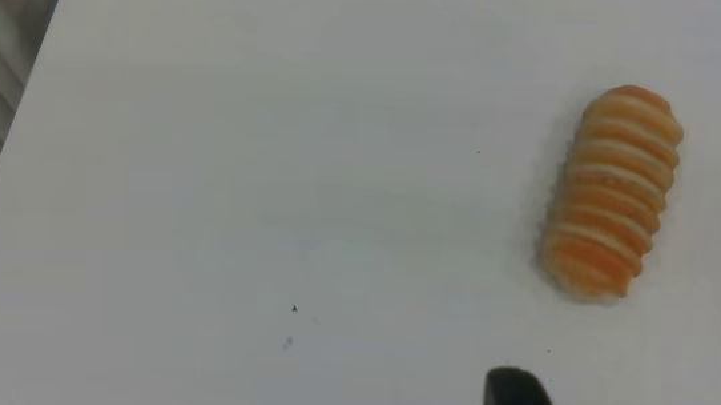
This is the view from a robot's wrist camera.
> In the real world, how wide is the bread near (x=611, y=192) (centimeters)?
6.3 cm.
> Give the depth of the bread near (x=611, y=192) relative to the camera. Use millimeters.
479 mm.
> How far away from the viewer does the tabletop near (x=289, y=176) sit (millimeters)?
538 mm.
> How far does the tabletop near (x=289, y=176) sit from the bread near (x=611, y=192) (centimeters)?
20.2 cm.
